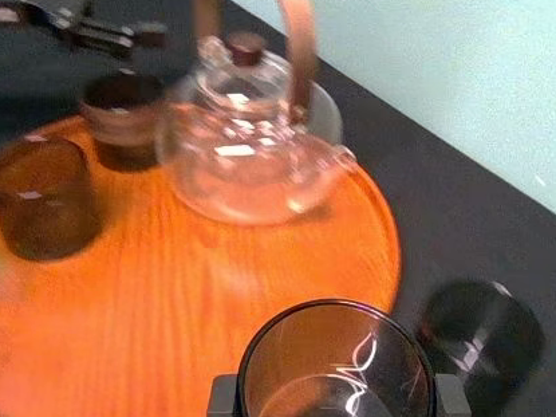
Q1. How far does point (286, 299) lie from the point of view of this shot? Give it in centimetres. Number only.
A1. 35

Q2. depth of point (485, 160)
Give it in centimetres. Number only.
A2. 49

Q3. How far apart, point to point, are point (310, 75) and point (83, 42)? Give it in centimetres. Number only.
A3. 18

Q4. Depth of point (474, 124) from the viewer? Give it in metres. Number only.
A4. 0.49

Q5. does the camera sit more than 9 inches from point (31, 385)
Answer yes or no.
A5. yes

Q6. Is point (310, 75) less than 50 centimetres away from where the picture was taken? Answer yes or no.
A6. yes

